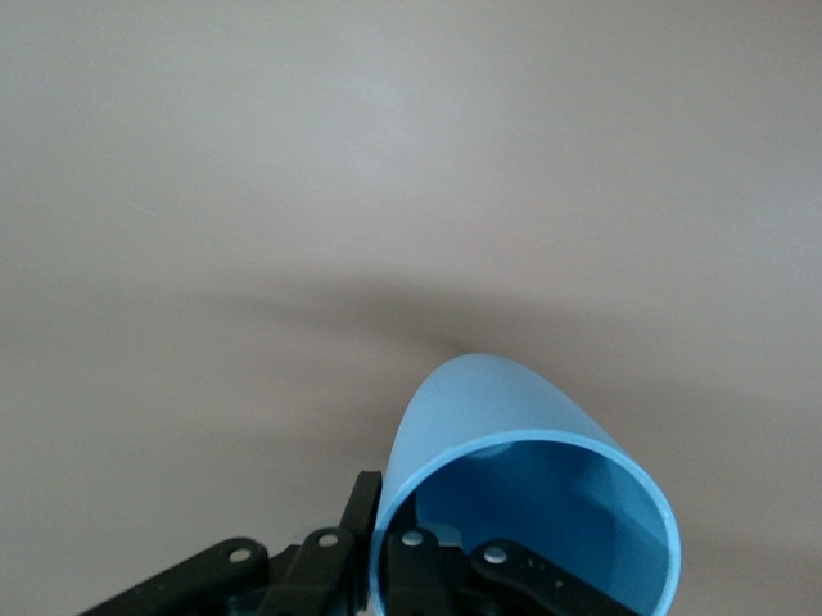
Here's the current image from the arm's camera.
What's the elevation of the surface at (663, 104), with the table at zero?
0 cm
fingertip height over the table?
16 cm
